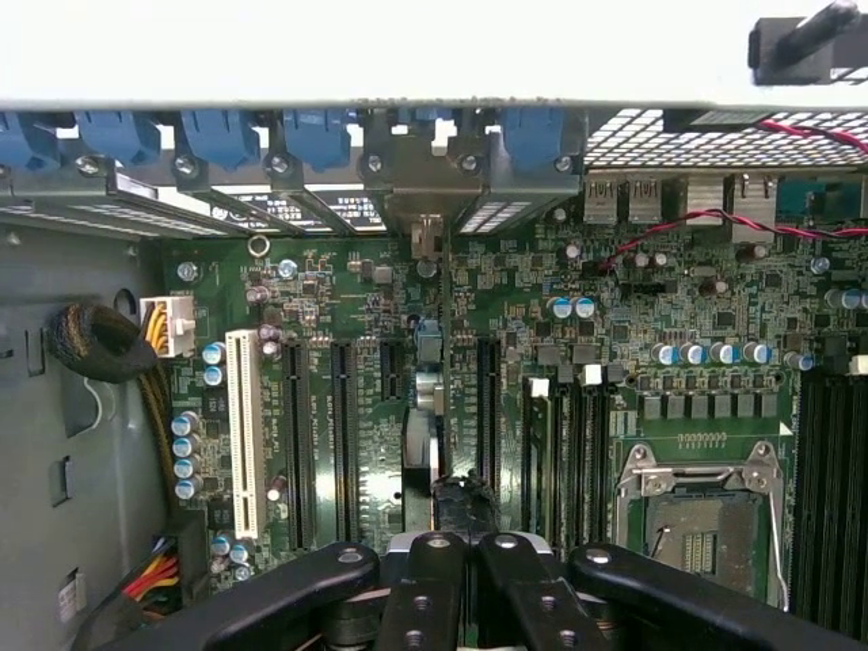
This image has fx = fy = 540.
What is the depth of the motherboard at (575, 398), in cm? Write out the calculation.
Actual span ~ 27.3 cm
Endpoints: (172, 386), (799, 405)
Span in pixels = sqrt((799 - 172)**2 + (405 - 386)**2) = 627 px
Depth = focal length * actual span / span in pixels = 540 * 27.3 / 627 = 23.5 cm
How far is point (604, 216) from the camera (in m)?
0.211
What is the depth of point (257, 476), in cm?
22.1
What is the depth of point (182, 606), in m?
0.211
